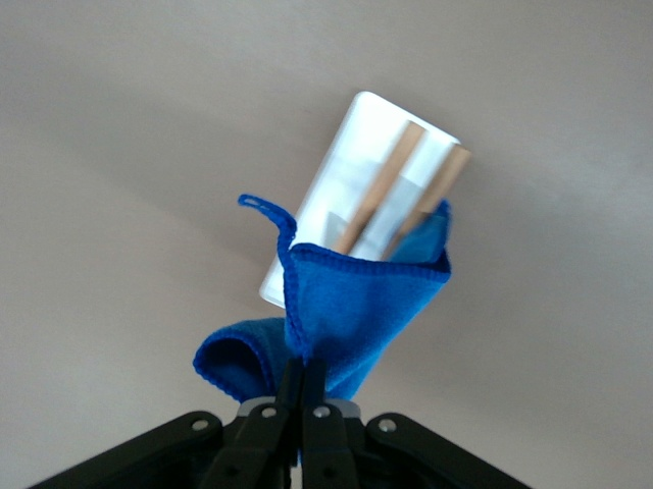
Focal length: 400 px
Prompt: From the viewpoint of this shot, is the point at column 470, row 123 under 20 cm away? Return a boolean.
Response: False

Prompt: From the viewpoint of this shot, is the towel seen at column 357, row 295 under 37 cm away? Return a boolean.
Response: True

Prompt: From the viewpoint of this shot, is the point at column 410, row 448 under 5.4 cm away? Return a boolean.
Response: False

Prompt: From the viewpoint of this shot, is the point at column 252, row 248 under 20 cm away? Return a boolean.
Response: False

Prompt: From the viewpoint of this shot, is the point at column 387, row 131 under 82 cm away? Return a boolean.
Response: True

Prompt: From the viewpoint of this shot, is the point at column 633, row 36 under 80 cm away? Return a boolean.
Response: True

